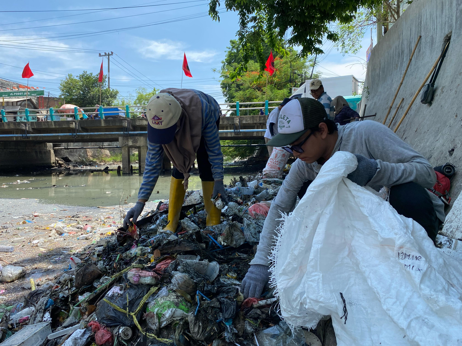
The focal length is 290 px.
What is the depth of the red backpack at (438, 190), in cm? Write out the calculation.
Edge pixels: (435, 170), (448, 205)
True size ≈ 30.5 cm
Apparent size = √((448 - 435)² + (205 - 170)²) = 37 px
Distance = focal length × true size / apparent size = 290 × 30.5 / 37 = 239.1 cm
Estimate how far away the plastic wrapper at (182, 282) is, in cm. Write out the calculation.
Edge pixels: (171, 278), (196, 289)
True size ≈ 15.5 cm
Apparent size = √((196 - 171)² + (289 - 278)²) = 27 px
Distance = focal length × true size / apparent size = 290 × 15.5 / 27 = 166.5 cm
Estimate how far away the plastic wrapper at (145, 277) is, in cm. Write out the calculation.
Edge pixels: (127, 276), (159, 276)
True size ≈ 20.0 cm
Apparent size = 159 - 127 = 32 px
Distance = focal length × true size / apparent size = 290 × 20.0 / 32 = 181.2 cm
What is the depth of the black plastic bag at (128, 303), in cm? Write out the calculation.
Edge pixels: (97, 321), (150, 285)
True size ≈ 37.3 cm
Apparent size = √((150 - 97)² + (321 - 285)²) = 64 px
Distance = focal length × true size / apparent size = 290 × 37.3 / 64 = 169.0 cm
